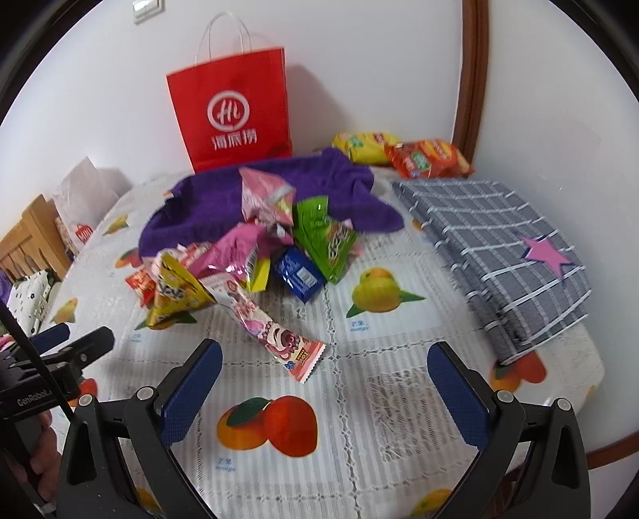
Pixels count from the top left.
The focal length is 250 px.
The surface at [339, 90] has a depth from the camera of 47 centimeters.
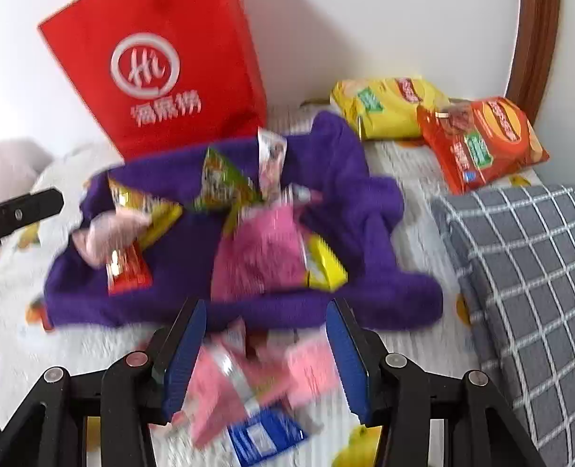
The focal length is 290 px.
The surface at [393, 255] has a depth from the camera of 22 centimeters.
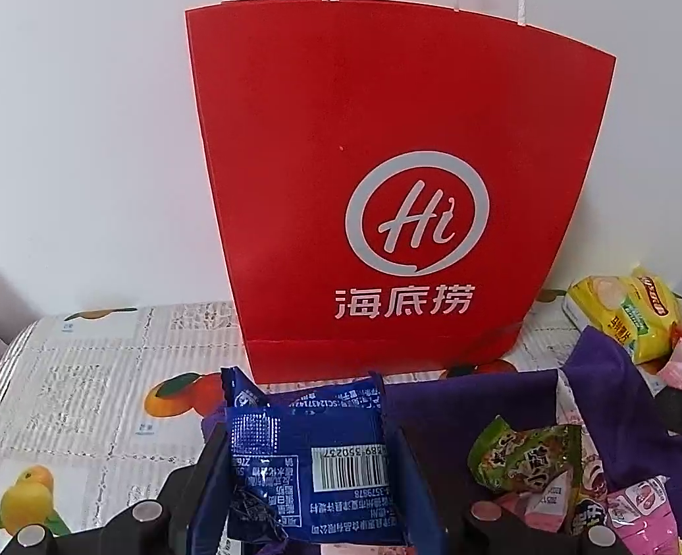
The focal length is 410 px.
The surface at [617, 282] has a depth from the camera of 36 centimeters.
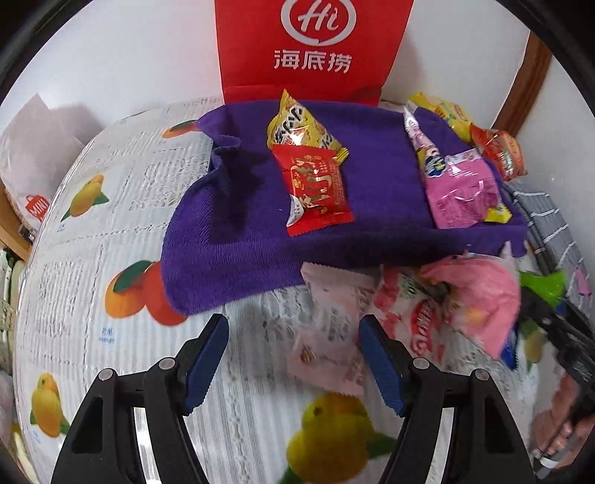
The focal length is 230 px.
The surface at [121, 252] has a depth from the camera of 15 centimeters.
